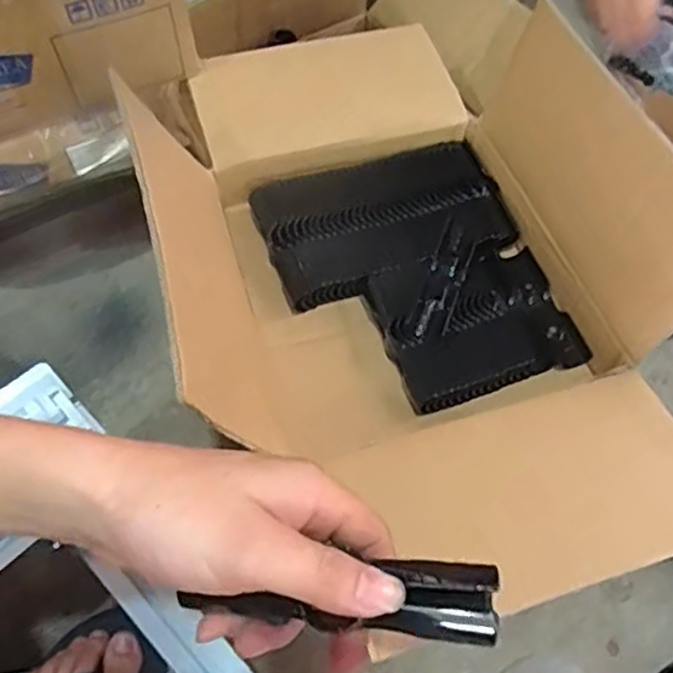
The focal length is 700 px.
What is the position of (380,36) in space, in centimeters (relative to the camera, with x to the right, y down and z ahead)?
(4.6, -31.6, 71.9)

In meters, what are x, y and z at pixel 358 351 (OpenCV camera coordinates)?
(0.020, 0.012, 0.619)

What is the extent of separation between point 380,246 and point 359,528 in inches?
14.45

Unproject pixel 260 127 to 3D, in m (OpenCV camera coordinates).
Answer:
(-0.074, -0.203, 0.674)

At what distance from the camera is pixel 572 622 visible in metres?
0.699

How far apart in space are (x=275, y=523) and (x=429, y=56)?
1.919 feet

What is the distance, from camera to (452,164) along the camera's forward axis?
2.354ft

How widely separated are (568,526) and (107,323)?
0.628 meters

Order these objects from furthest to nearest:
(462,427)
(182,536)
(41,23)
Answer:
(41,23), (462,427), (182,536)

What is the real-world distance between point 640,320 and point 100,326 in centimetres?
63.3

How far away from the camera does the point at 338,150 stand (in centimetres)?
68.2

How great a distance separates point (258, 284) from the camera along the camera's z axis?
63.5 cm

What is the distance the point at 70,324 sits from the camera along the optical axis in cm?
88.8

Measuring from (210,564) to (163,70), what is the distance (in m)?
0.543

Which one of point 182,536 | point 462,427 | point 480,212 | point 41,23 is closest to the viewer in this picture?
point 182,536

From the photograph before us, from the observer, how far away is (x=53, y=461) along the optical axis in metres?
0.265

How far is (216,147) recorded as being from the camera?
2.116ft

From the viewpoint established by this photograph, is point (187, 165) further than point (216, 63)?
No

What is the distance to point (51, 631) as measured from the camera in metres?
0.701

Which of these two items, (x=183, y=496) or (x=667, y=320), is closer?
(x=183, y=496)

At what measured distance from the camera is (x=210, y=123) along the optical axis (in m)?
0.648

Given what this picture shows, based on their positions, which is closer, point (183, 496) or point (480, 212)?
point (183, 496)

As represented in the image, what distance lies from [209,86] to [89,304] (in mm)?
346
